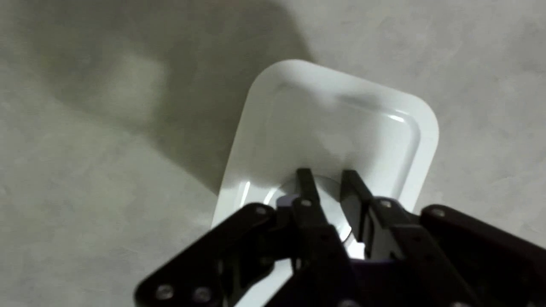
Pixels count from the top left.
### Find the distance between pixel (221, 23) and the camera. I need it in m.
about 0.303 meters

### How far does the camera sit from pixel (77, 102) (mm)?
about 311 millimeters

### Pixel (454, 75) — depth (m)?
about 0.324 meters

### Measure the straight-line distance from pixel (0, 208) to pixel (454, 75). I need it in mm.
about 495 millimeters

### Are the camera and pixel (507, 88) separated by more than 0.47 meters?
no

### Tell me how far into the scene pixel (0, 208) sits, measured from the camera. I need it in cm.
about 33.1 centimeters

